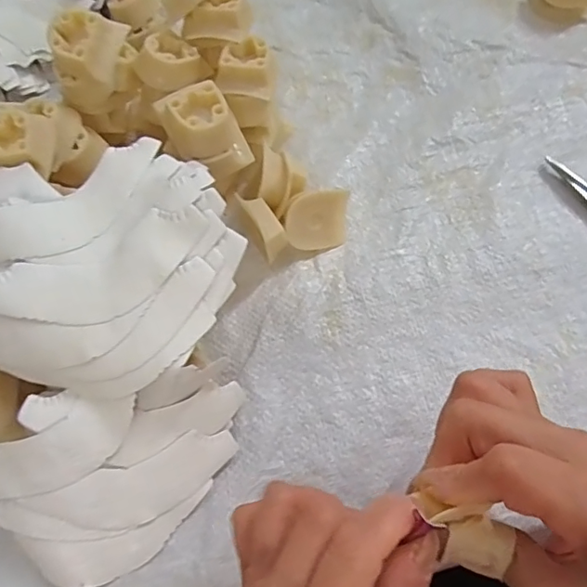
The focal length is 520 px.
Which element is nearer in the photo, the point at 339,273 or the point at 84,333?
the point at 84,333

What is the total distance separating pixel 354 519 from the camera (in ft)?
0.596

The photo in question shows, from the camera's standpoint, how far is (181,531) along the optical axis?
0.924 feet

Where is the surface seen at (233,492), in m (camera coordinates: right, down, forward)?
(-0.033, 0.111, 0.289)

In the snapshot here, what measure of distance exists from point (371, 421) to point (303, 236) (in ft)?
0.406

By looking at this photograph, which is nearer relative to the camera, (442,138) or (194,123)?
(194,123)

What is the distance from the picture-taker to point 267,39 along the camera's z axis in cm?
43.4

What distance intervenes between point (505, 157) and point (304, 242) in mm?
166

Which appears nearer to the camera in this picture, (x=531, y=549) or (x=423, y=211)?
(x=531, y=549)

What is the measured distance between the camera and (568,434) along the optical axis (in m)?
0.203

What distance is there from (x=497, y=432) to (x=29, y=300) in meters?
0.221

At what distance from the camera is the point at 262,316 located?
333mm

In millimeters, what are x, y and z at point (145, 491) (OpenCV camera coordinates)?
(-79, 106, 276)

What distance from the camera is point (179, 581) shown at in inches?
10.82

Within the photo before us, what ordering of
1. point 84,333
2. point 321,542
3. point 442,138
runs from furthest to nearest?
point 442,138 → point 84,333 → point 321,542

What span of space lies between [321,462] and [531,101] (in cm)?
30.7

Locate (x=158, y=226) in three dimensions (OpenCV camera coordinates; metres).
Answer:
(-0.068, -0.034, 0.260)

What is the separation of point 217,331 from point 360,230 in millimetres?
120

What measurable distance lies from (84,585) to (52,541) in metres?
0.029

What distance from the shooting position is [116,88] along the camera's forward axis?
33.7cm

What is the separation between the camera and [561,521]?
17.5 centimetres

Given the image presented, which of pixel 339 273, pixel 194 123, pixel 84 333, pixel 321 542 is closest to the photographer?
pixel 321 542

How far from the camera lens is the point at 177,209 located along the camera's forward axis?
261 millimetres
